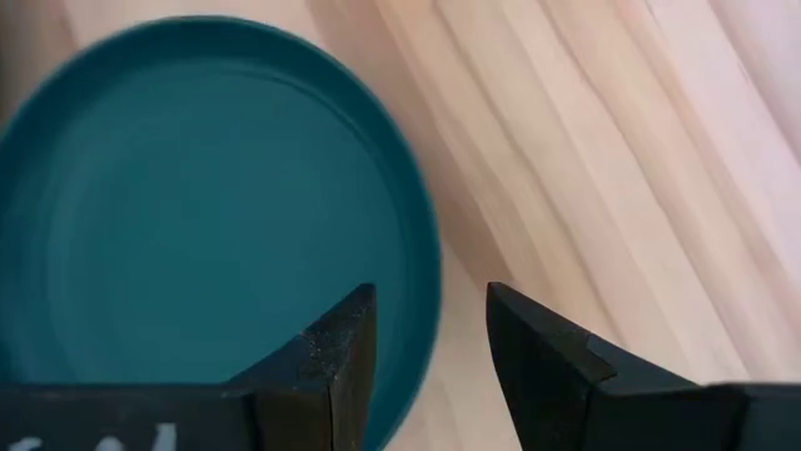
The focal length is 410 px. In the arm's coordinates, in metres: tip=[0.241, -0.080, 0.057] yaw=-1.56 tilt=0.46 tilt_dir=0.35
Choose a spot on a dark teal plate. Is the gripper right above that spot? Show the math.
Dark teal plate: pixel (213, 192)
Spot straight below the gripper: (445, 287)
Gap right in the image ~ -0.106 m
Gap up in the image ~ 0.041 m
Image right, in the arm's axes = (cos(yaw), sin(yaw)) = (cos(-1.56), sin(-1.56)) = (0.011, -1.000)
Image up, in the arm's axes = (-sin(yaw), cos(yaw)) = (1.000, 0.011)
Move = gap right * image right + gap up * image up = -0.106 * (0.011, -1.000) + 0.041 * (1.000, 0.011) = (0.040, 0.106) m
New position = tip + move = (0.241, -0.080) + (0.040, 0.106) = (0.281, 0.026) m
Distance to move = sqrt(0.040**2 + 0.106**2) = 0.113 m
Lined up (within 0.02 m)? 0.113 >= 0.02, so no
